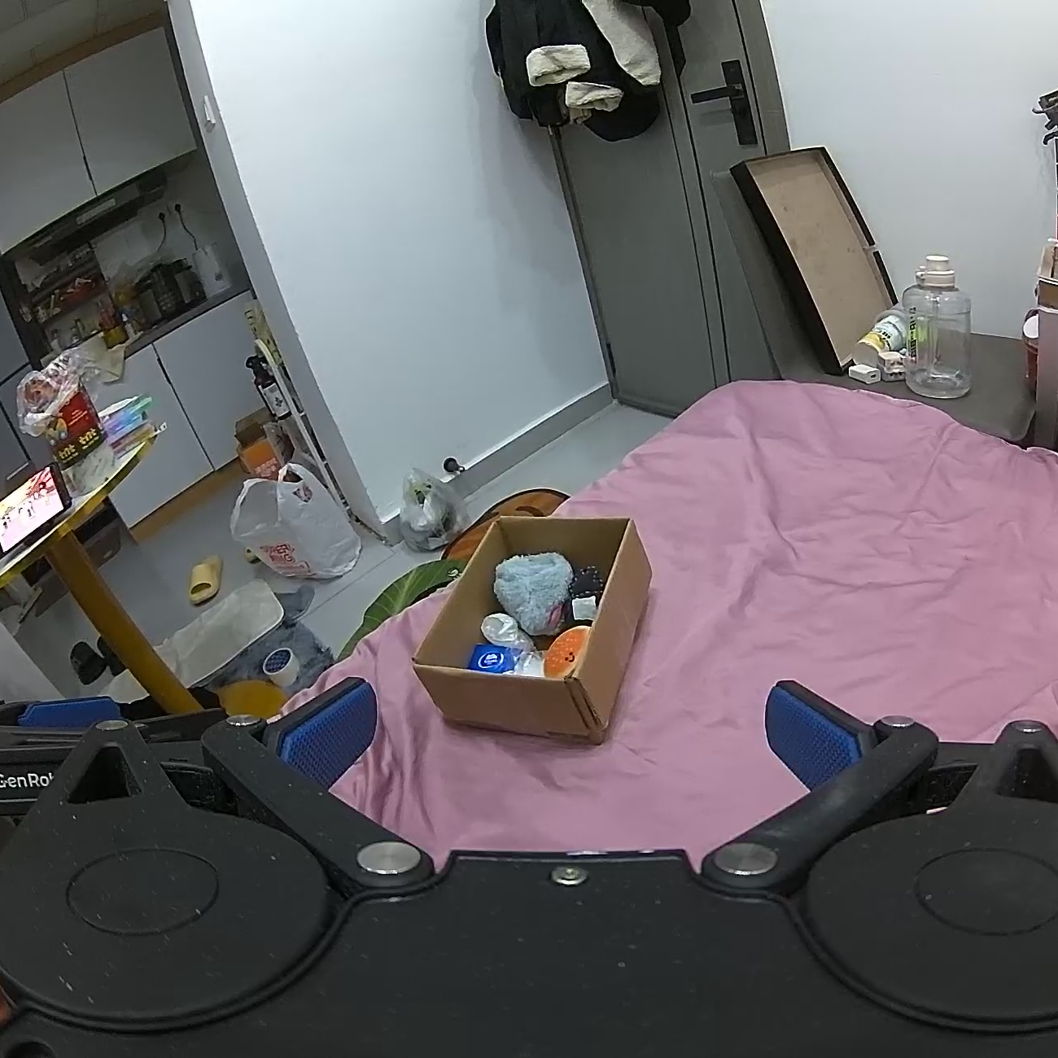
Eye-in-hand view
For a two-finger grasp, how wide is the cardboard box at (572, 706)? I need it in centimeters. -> Just about 17.9 centimeters.
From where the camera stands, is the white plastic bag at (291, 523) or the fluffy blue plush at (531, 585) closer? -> Closer: the fluffy blue plush
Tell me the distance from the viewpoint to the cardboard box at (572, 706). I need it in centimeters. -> Roughly 46.0 centimeters.
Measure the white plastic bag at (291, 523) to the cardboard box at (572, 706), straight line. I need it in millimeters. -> 1223 millimeters
